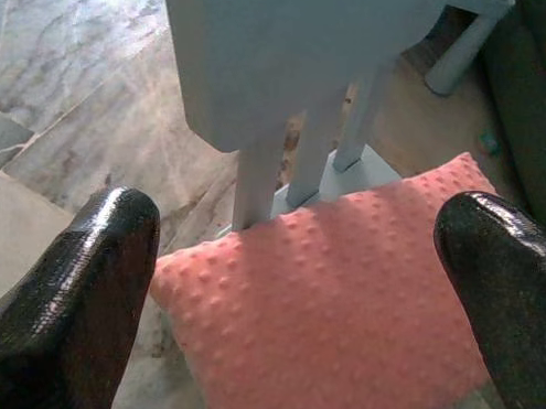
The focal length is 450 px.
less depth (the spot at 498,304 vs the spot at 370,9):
the spot at 498,304
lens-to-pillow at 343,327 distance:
15.3 in
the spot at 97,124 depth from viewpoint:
33.3 in
